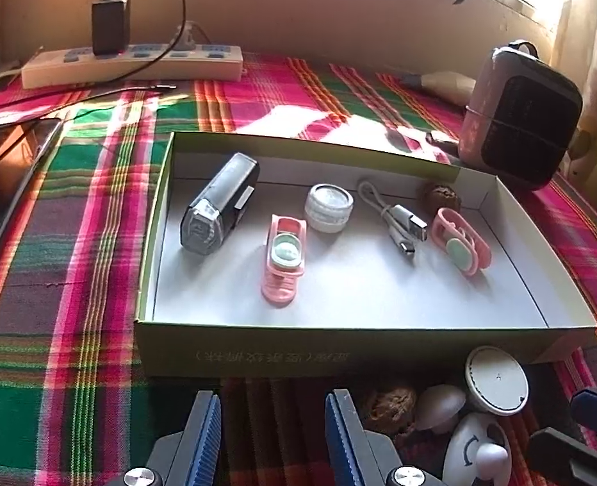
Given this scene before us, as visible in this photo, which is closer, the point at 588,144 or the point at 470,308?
the point at 470,308

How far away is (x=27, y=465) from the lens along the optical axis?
104 mm

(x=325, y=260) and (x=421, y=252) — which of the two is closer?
(x=325, y=260)

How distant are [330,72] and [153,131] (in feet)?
1.02

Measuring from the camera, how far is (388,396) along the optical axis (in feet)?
0.44

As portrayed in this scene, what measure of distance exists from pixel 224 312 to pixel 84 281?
7.3 centimetres

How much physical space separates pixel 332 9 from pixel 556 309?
1.662 ft

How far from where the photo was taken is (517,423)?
0.536 feet

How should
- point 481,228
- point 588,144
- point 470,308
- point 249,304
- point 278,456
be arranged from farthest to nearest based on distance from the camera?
point 588,144
point 481,228
point 470,308
point 249,304
point 278,456

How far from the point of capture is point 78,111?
0.31 meters

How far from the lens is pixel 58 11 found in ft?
1.38

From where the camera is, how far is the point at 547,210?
14.10 inches

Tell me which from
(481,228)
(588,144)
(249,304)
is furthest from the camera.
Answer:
(588,144)

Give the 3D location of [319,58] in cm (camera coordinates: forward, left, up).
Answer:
(56.5, -3.6, 28.8)

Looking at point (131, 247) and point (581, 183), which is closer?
point (131, 247)

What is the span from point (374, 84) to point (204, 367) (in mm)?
490

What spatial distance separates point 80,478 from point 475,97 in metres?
0.40

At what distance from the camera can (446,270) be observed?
9.24 inches

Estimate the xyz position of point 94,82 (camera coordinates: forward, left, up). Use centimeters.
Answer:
(36.6, 21.6, 18.4)

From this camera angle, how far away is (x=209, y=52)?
411 millimetres

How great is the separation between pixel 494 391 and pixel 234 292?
12.6 centimetres

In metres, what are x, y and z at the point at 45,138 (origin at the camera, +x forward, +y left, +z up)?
(0.245, 0.185, 0.085)

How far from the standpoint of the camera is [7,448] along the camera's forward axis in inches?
4.16
